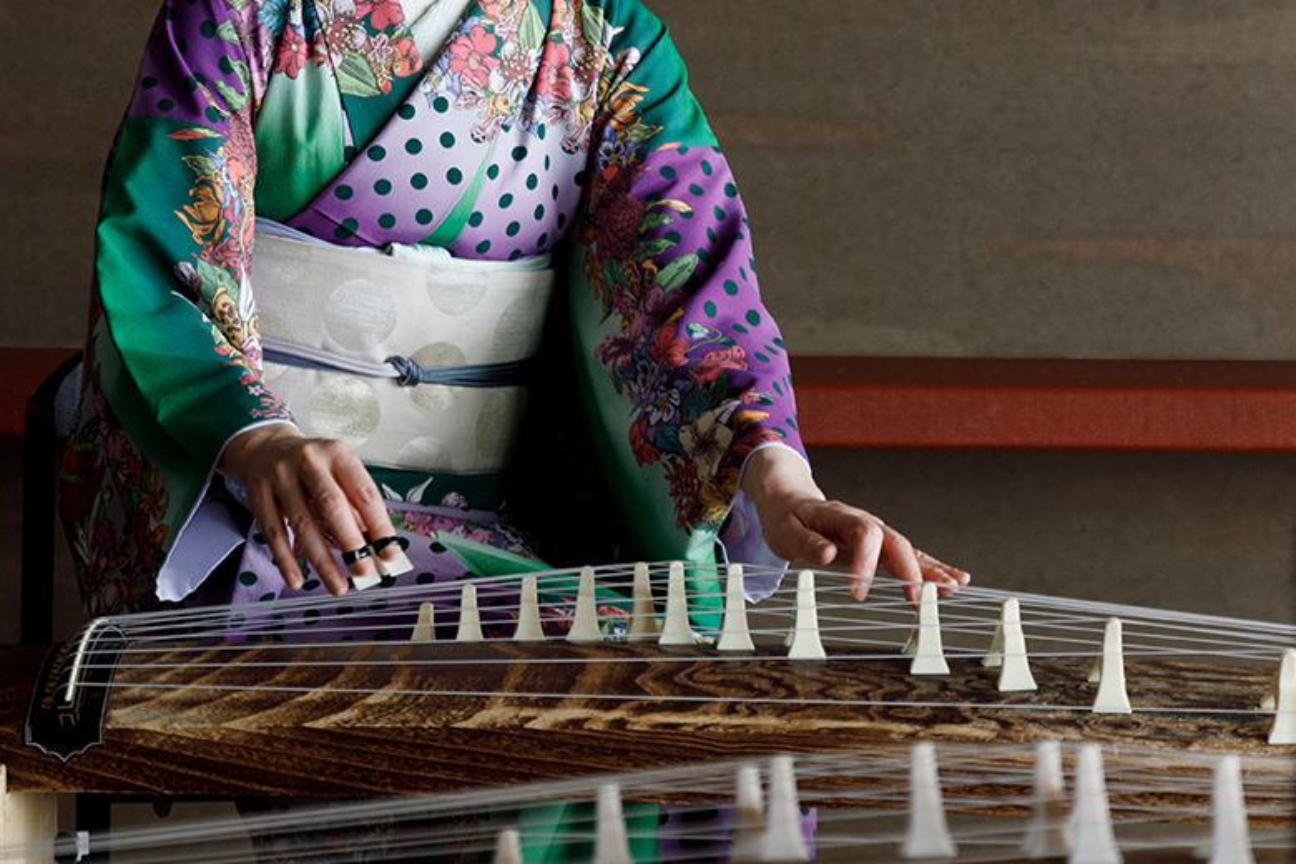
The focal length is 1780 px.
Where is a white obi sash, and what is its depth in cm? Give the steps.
Pixel: (399, 346)
Opposite edges: (256, 303), (525, 389)
Size in the image = sqrt((525 - 256)^2 + (389 - 303)^2) = 282 px
Physical size ≈ 29.0 cm
Distance from the camera = focal length * physical size / size in the image = 1780 * 29.0 / 282 = 183.0 cm
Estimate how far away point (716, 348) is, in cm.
179.8
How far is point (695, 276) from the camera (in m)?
1.87
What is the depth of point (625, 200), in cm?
190.9
